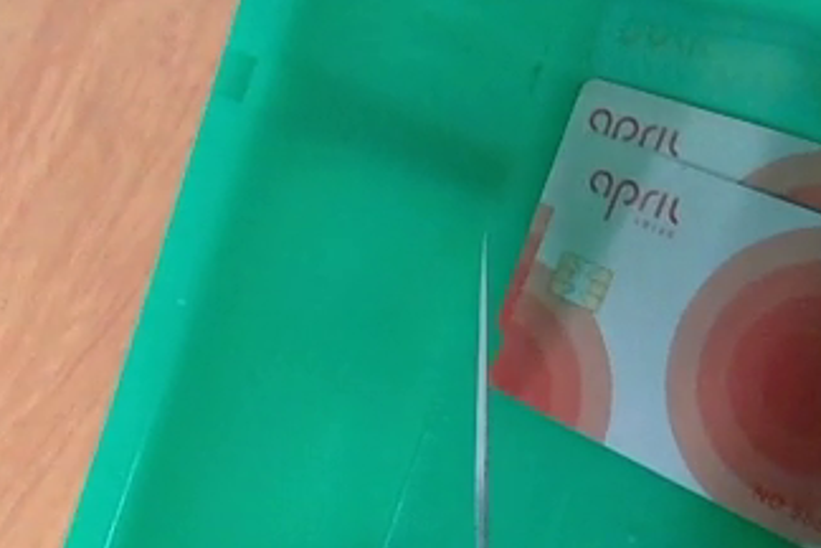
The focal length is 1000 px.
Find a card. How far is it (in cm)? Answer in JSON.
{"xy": [791, 361], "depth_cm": 17.3}
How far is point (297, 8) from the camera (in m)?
0.135
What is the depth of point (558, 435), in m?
0.195
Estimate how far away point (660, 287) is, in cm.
18.5
